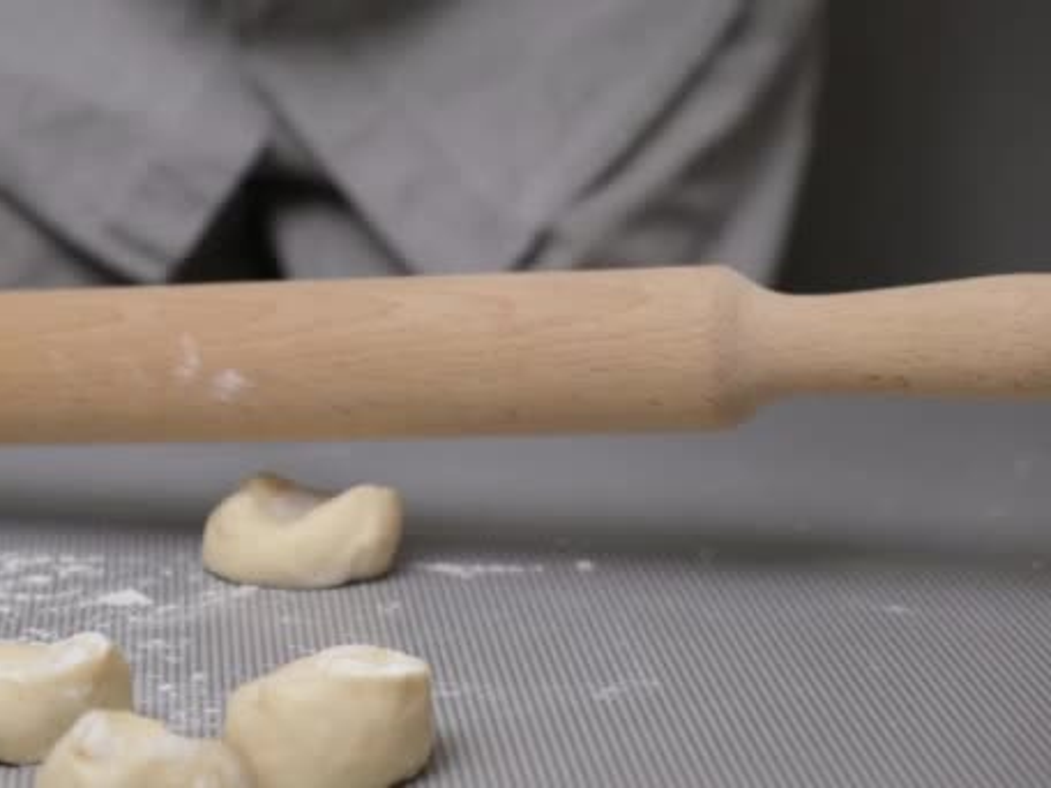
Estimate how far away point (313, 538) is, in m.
0.986
